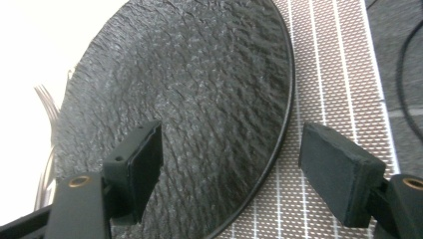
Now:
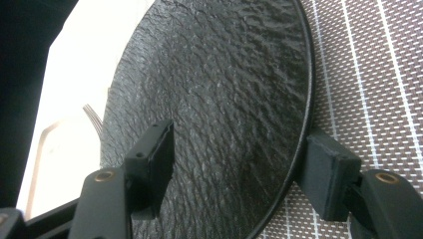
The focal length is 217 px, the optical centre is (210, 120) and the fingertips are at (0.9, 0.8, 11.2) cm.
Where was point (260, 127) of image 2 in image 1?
[241, 127]
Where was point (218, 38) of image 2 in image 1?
[205, 42]
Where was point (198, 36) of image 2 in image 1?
[183, 36]
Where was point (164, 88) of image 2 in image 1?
[140, 80]
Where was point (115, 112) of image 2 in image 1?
[77, 97]
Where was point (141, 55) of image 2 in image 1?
[116, 42]
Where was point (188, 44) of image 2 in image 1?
[171, 41]
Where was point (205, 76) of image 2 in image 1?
[187, 74]
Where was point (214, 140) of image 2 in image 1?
[193, 136]
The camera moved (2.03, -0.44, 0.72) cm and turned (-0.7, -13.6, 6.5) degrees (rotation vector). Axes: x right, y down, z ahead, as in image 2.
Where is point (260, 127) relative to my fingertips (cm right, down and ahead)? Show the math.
In image 1: (241, 127)
Lens distortion: small
Corrected for the turn = (241, 127) rotated by (0.7, 13.6, -6.5) degrees = (297, 118)
Parallax in x = 297 - 260 = 37 px
Pixels from centre = 297 - 210 = 87 px
Depth = (focal length * move right - pixels from centre * move ahead) / parallax = (217 * 2.03 - 87 * 0.72) / 37 = (440.51 - 62.64) / 37 = 377.87 / 37 = 10.2 cm
Right of the camera = (x - centre x) * depth / focal length = (260 - 210) * 10.2 / 217 = 2.4 cm
Down from the camera = (y - centre y) * depth / focal length = (127 - 120) * 10.2 / 217 = 0.3 cm
From the fingertips = (right, down, depth) - fingertips = (2.4, 0.3, 10.2) - (0.9, 0.8, 11.2) = (1.5, -0.5, -1.0) cm
Between the fingers? yes
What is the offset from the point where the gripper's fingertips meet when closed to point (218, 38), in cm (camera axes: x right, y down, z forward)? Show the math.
In image 1: (205, 42)
Lens distortion: small
Corrected for the turn = (205, 42) rotated by (0.7, 13.6, -6.5) degrees = (248, 36)
Parallax in x = 248 - 218 = 30 px
Pixels from centre = 248 - 210 = 38 px
Depth = (focal length * move right - pixels from centre * move ahead) / parallax = (217 * 2.03 - 38 * 0.72) / 30 = (440.51 - 27.36) / 30 = 413.15 / 30 = 13.8 cm
Right of the camera = (x - centre x) * depth / focal length = (218 - 210) * 13.8 / 217 = 0.5 cm
Down from the camera = (y - centre y) * depth / focal length = (38 - 120) * 13.8 / 217 = -5.2 cm
From the fingertips = (right, down, depth) - fingertips = (0.5, -5.2, 13.8) - (0.9, 0.8, 11.2) = (-0.4, -6.0, 2.6) cm
Between the fingers? no
